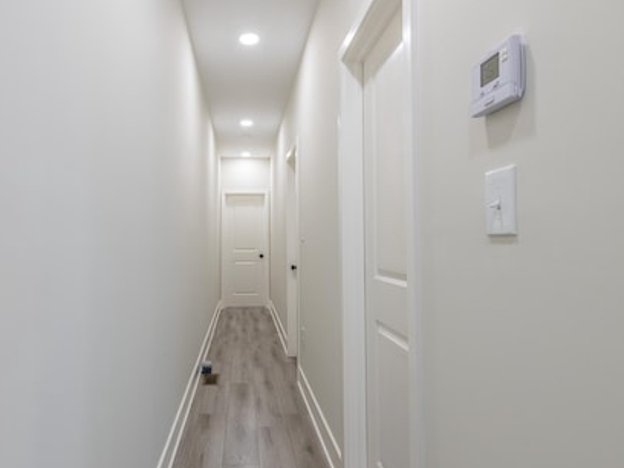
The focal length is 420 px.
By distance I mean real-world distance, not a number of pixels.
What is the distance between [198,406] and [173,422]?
75 cm

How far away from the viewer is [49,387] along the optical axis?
30.3 inches

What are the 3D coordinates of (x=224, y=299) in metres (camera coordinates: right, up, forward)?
(-1.61, -1.18, 7.32)

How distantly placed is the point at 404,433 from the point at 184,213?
2.06 m

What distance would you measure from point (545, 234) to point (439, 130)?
1.46ft

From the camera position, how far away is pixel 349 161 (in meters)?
2.04

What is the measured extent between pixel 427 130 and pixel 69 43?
92 centimetres

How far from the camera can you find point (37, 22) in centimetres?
78

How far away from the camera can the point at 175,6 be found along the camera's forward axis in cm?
255

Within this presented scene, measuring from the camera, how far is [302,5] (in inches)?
116

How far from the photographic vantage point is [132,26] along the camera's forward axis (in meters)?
1.56

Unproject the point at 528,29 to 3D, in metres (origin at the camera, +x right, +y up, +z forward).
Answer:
(0.37, 0.35, 0.84)

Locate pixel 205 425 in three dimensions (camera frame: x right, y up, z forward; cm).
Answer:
(-69, -125, 255)

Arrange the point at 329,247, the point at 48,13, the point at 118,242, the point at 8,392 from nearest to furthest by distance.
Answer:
the point at 8,392 < the point at 48,13 < the point at 118,242 < the point at 329,247

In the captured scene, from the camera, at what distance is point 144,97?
1740 mm

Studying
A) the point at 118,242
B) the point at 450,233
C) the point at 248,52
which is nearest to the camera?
the point at 450,233

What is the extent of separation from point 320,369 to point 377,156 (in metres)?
1.40

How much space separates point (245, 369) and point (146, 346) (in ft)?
7.74

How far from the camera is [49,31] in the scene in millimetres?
839

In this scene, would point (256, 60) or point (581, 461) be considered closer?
point (581, 461)

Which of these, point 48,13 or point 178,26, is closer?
point 48,13

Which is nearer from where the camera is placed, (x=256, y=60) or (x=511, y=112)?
(x=511, y=112)

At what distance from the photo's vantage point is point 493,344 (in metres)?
0.91
